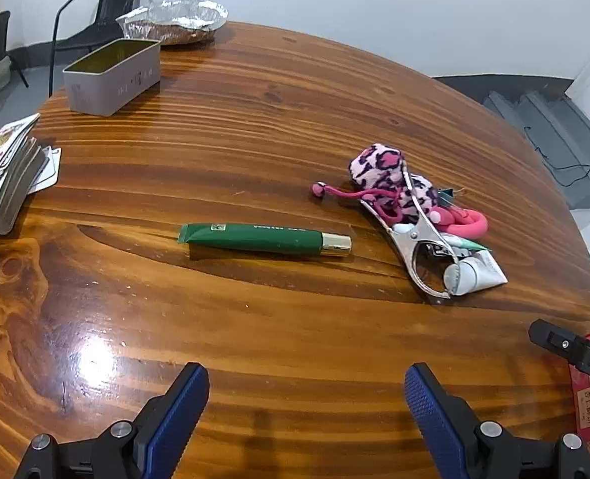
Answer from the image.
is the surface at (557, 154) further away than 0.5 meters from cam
Yes.
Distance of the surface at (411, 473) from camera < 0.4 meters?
Yes.
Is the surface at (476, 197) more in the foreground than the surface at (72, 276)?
No.
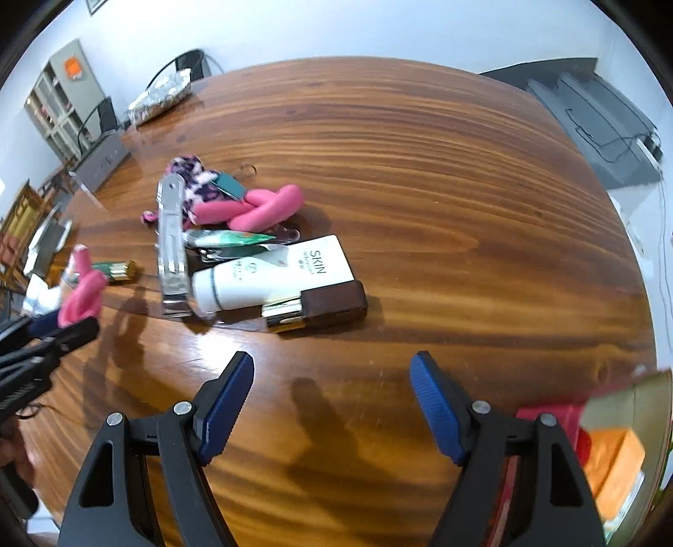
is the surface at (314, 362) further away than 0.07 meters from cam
Yes.
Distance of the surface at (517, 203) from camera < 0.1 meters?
No.
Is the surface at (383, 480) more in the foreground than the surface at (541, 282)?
Yes.
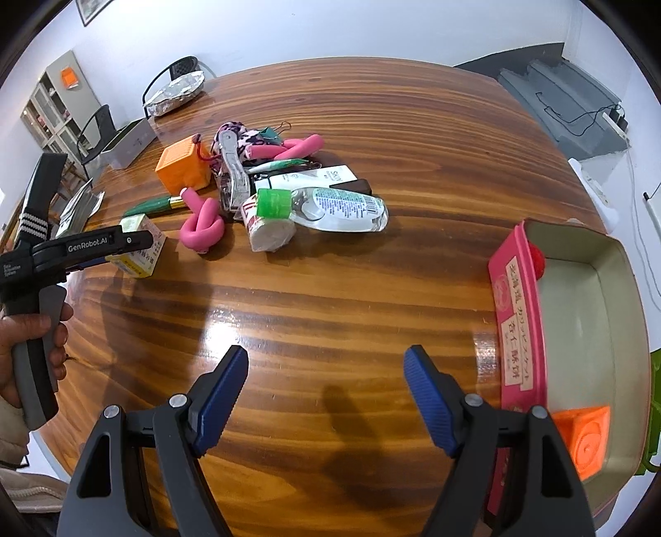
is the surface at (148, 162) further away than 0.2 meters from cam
Yes.
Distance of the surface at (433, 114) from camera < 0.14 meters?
No.
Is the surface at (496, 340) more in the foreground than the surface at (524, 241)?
No.
